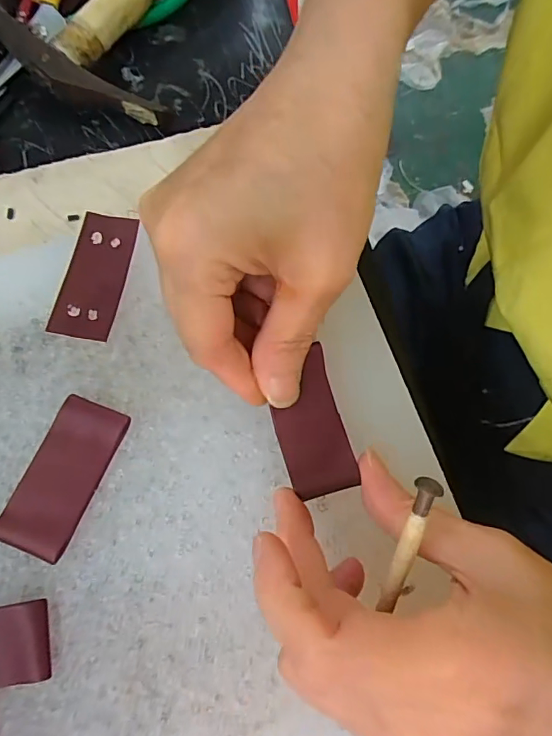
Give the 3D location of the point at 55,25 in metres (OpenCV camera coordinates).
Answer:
(-0.138, -0.213, 0.303)

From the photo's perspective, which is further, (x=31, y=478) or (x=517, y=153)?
(x=517, y=153)

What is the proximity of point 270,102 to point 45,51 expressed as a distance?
0.672 ft

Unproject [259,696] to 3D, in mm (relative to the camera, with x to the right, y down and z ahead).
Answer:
(-6, 120, 178)

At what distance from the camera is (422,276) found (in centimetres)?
36.1

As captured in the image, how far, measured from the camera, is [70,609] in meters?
0.185

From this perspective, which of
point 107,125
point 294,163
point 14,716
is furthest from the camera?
point 107,125

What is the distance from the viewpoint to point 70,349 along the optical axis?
0.696ft

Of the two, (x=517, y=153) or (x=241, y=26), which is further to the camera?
(x=241, y=26)

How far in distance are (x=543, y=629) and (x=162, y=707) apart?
0.133m

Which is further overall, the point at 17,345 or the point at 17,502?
the point at 17,345

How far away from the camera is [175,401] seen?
8.16 inches

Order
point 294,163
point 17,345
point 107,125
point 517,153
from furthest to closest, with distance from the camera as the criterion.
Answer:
point 107,125 > point 517,153 > point 17,345 > point 294,163

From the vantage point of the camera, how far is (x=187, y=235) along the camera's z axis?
0.145 meters

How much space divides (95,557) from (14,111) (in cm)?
27.0

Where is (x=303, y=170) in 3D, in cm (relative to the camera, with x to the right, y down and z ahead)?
(0.8, -5.8, 14.5)

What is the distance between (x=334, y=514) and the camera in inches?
7.71

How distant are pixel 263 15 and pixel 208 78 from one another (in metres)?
0.066

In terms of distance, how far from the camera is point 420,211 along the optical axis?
1.109m

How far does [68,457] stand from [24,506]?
0.078 ft

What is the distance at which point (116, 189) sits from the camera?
0.255 metres

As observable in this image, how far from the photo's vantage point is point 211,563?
191 millimetres

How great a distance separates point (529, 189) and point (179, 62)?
0.223m
